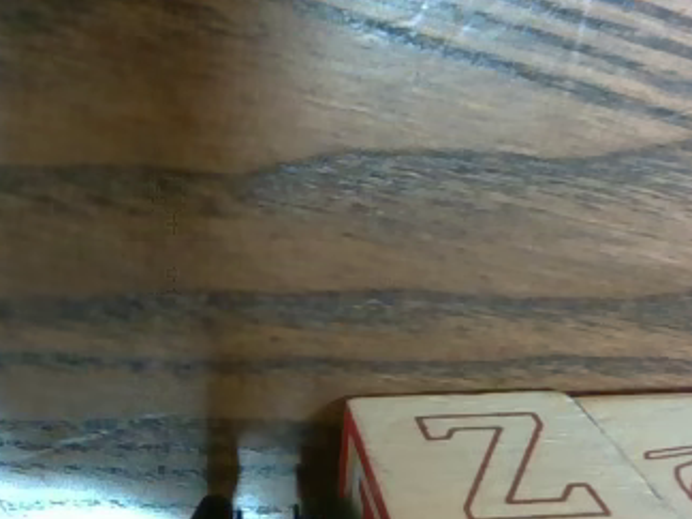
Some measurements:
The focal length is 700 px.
range to the spot at [122, 107]: 7.2cm
the spot at [579, 436] observed depth: 8.5cm
the spot at [387, 129] depth value: 7.9cm
